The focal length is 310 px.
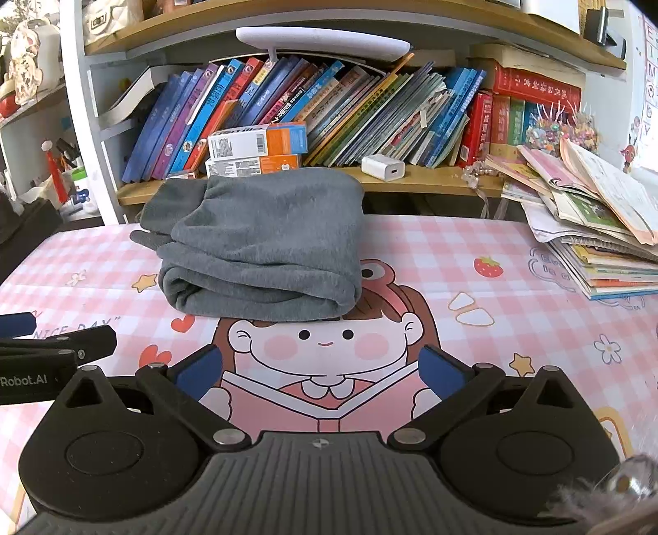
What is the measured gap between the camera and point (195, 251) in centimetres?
25.3

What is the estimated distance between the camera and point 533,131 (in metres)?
0.37

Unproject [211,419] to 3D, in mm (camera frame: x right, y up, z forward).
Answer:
(-24, -33, 61)

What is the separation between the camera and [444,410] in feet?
0.21

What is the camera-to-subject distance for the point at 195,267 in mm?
247

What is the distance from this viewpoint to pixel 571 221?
10.46 inches

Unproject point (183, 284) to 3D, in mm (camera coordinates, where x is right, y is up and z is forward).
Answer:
(-127, -8, 268)

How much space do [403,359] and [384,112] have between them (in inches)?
14.40

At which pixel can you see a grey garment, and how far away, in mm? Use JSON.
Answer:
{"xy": [263, 246], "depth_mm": 252}

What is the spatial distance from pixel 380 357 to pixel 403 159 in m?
0.35

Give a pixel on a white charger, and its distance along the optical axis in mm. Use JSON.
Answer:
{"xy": [382, 167], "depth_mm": 408}

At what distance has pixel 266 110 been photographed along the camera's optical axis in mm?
425

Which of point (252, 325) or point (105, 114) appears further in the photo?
point (105, 114)

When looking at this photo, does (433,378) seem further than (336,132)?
No

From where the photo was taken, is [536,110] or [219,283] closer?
[219,283]

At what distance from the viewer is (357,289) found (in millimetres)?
241

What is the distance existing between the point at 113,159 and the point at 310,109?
371 millimetres

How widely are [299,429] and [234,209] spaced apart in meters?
0.22

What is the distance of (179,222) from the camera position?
0.26 metres
